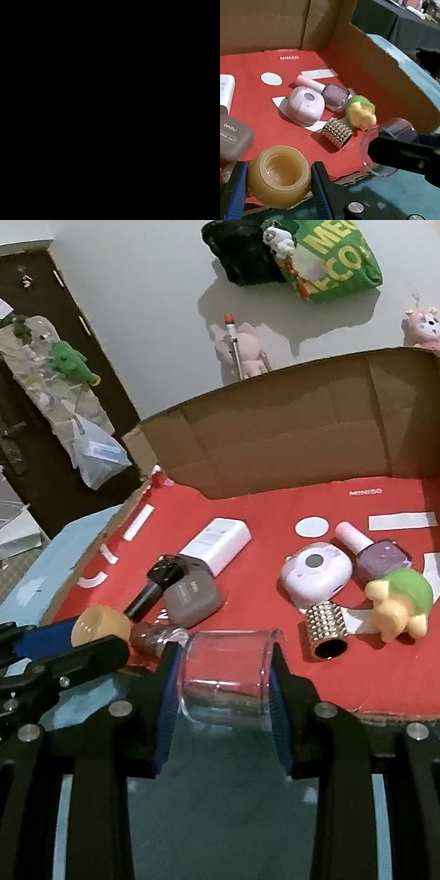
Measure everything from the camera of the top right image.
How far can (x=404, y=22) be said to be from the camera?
0.988 m

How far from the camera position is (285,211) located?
0.169 m

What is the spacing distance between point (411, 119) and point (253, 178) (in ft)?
0.811

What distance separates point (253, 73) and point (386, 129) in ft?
0.708

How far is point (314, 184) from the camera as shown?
0.103 meters

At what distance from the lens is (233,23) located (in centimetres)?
27.1

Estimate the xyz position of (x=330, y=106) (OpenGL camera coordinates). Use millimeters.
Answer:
(1, 5, -281)

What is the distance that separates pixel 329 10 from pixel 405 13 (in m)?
0.962

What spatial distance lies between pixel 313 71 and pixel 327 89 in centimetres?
7.4

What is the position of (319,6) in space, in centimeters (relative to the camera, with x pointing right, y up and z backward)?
(-1.0, 17.8, -33.1)

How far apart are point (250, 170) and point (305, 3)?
30.1 cm

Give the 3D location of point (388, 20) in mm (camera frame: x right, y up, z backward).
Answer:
(323, 453, -989)

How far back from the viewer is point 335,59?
38.1cm

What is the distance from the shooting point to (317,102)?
249 millimetres

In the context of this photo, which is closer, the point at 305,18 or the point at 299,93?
the point at 299,93

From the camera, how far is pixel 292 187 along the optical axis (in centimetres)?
9.8

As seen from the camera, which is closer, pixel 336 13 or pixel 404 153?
pixel 404 153

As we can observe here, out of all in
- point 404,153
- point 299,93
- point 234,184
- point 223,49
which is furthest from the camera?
point 223,49

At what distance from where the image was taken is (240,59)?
0.302 m

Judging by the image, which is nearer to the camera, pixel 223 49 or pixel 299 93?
pixel 299 93

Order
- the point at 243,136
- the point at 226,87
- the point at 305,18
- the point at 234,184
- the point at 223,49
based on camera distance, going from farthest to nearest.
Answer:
the point at 305,18 > the point at 223,49 > the point at 226,87 > the point at 243,136 > the point at 234,184

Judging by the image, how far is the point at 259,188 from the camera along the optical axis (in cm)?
9.4

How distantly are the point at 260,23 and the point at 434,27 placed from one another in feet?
4.358
